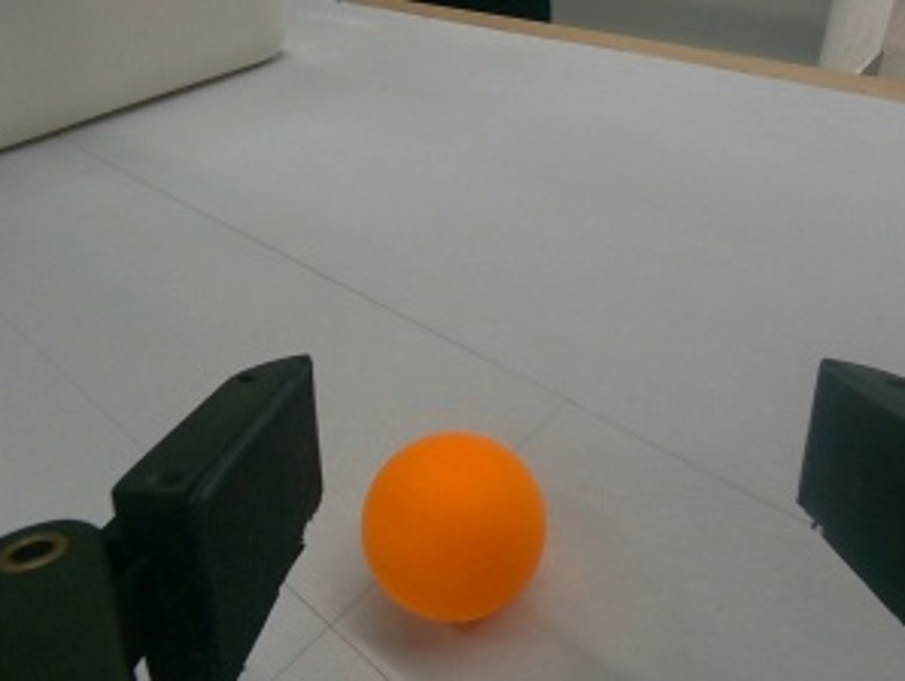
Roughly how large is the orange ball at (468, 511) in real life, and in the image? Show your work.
True size ≈ 3.7 cm
Edges: (388, 592), (517, 463)
Apparent size = √((517 − 388)² + (592 − 463)²) = 182 px
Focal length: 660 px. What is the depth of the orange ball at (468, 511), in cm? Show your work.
Distance = focal length × true size ÷ apparent size = 660 × 3.7 ÷ 182 = 13.4 cm
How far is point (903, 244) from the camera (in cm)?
25.6
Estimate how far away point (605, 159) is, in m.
0.326
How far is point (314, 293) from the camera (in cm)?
25.3
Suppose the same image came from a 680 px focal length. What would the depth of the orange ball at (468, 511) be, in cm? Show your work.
Distance = focal length × true size ÷ apparent size = 680 × 3.7 ÷ 182 = 13.8 cm
